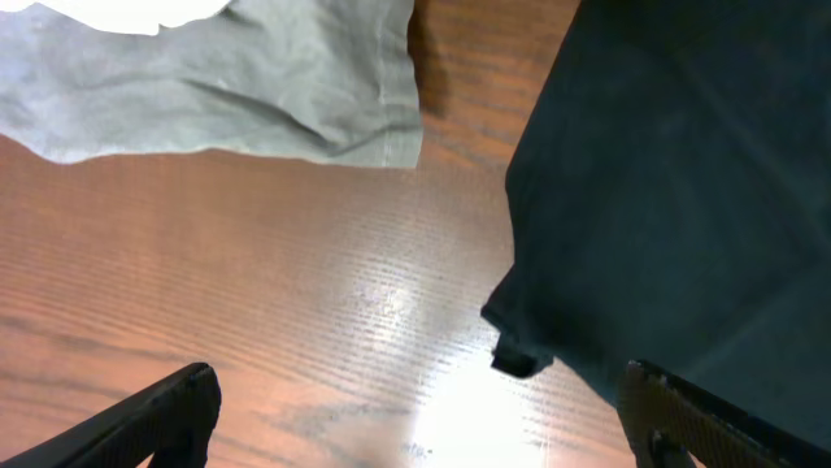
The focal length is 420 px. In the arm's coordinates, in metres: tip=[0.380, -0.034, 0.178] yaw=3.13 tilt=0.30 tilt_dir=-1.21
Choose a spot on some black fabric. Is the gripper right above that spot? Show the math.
Black fabric: pixel (668, 183)
Going straight down, the gripper lands at: (449, 235)
Offset right in the image ≈ 0.133 m
Offset up in the image ≈ 0.036 m
Image right, in the arm's axes = (cos(yaw), sin(yaw)) = (cos(3.13), sin(3.13)) = (-1.000, 0.012)
Image up, in the arm's axes = (-sin(yaw), cos(yaw)) = (-0.012, -1.000)
Move = offset right × image right + offset up × image up = 0.133 × (-1.000, 0.012) + 0.036 × (-0.012, -1.000) = (-0.133, -0.034) m
Target = tip + move = (0.380, -0.034) + (-0.133, -0.034) = (0.247, -0.068) m
Distance to move = √((-0.133)² + (-0.034)²) = 0.137 m
Lined up (within 0.02 m)? 0.137 ≥ 0.02, so no
